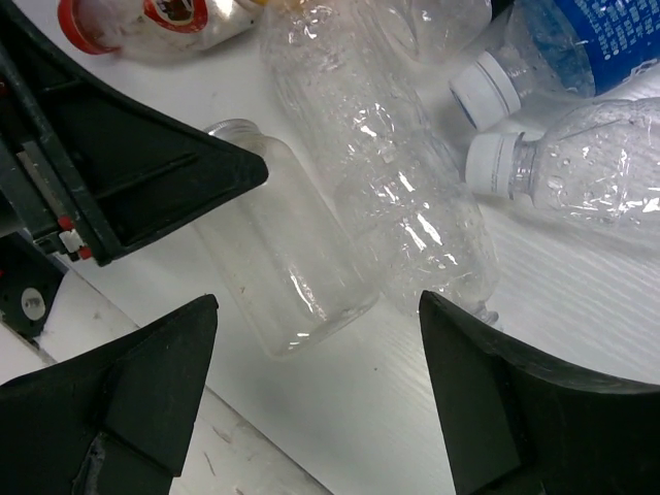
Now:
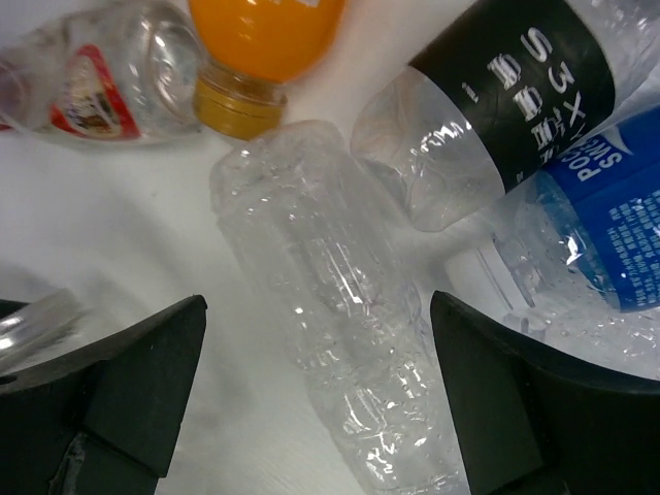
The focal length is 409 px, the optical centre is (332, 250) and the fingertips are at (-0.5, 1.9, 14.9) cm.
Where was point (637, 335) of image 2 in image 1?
[626, 140]
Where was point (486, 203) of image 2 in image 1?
[481, 31]
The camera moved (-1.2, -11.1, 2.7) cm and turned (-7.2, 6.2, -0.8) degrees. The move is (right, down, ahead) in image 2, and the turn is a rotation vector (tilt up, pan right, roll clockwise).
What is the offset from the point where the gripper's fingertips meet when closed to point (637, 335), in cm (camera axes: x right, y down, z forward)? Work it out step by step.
Match in image 1: (626, 140)
Lens distortion: small
Without the rotation = (626, 140) rotated by (7.2, -6.2, 0.8) degrees = (575, 96)
Parallax in y = 96 - 335 = -239 px
Pixels from centre = 96 - 250 = -154 px
Depth = (focal length × move down - pixels from centre × move ahead) / parallax = (409 × (-11.1) - (-154) × 2.7) / (-239) = (-4539.9 - (-415.8)) / (-239) = -4124.1 / (-239) = 17.3 cm
Right of the camera ≈ 13.2 cm
Down from the camera ≈ 3.6 cm
Offset = (right, down, depth) - fingertips = (13.2, 3.6, 17.3) - (-0.5, 1.9, 14.9) = (13.7, 1.7, 2.4) cm
Between the fingers? no
